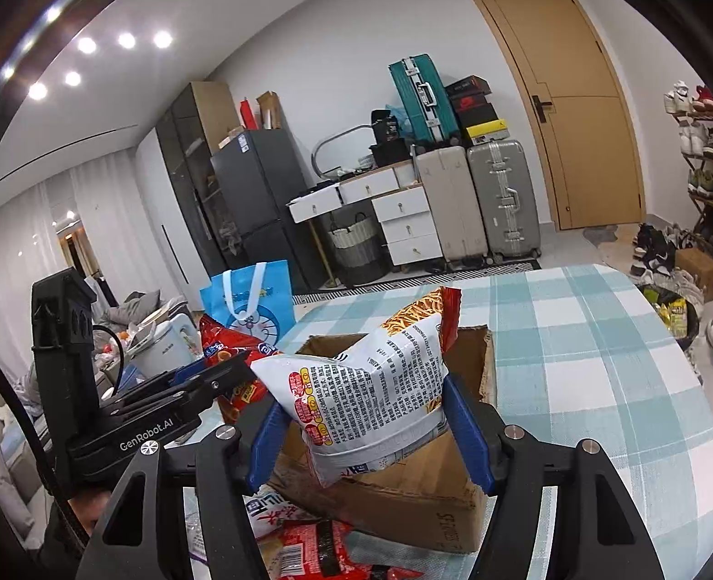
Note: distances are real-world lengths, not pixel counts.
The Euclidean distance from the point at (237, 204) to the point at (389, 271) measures 1.6 m.
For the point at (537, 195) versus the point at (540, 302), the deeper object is the point at (537, 195).
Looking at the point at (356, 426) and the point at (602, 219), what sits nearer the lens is the point at (356, 426).
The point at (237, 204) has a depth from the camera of 2.6 m.
